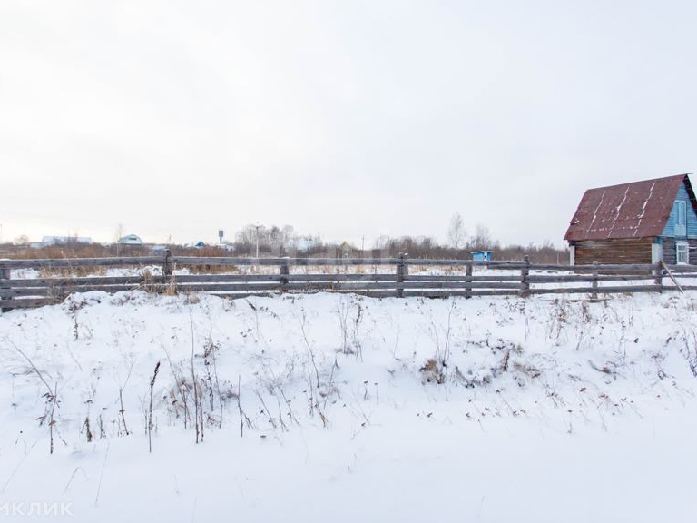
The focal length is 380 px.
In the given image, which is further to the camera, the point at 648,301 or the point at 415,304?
the point at 648,301

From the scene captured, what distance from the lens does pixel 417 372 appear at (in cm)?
576

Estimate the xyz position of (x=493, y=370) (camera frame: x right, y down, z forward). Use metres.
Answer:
(2.21, 1.67, 6.00)

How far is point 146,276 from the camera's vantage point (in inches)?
363

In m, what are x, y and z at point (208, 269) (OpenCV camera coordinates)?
(-5.10, 0.28, 13.24)

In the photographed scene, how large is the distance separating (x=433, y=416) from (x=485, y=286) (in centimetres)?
783

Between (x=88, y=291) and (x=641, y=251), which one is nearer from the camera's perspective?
(x=88, y=291)

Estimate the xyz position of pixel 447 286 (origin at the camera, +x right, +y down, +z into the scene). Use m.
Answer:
(2.98, 0.76, 11.71)

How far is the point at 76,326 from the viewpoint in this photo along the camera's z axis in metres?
6.05

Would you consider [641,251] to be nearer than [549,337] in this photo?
No

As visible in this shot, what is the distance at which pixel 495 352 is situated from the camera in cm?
637

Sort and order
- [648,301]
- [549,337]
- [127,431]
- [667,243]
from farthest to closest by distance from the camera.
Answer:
[667,243], [648,301], [549,337], [127,431]

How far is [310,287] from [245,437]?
663cm

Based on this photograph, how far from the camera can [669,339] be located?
7.00 m

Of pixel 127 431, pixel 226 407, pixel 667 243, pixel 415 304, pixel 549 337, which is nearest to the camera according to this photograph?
pixel 127 431

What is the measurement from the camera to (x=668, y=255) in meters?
26.4

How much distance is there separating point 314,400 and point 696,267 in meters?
16.9

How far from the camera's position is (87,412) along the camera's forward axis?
4198mm

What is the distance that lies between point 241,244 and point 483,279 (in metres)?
41.9

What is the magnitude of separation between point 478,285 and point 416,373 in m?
6.76

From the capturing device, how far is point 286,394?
504 cm

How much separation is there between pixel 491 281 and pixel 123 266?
35.9ft

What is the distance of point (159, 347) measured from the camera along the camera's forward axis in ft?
19.0
